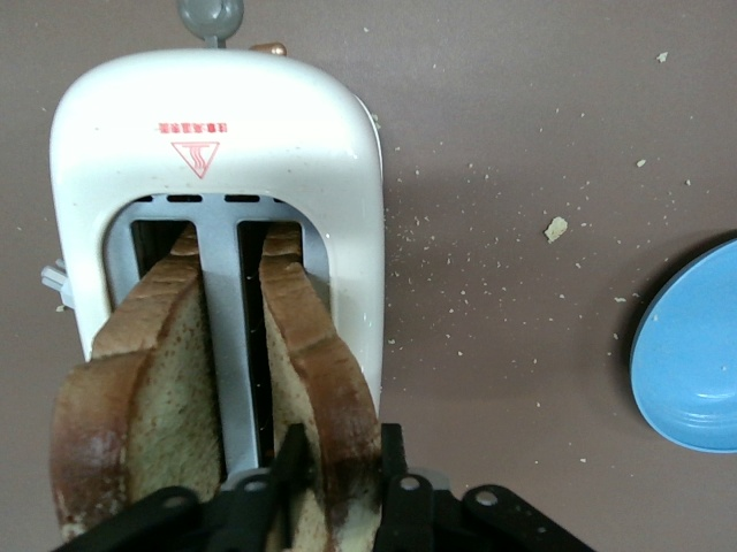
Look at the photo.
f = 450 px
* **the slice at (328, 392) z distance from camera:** 13.9 centimeters
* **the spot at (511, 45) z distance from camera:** 29.6 centimeters
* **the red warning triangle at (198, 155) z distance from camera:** 16.0 centimeters
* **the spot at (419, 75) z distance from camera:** 30.1 centimeters
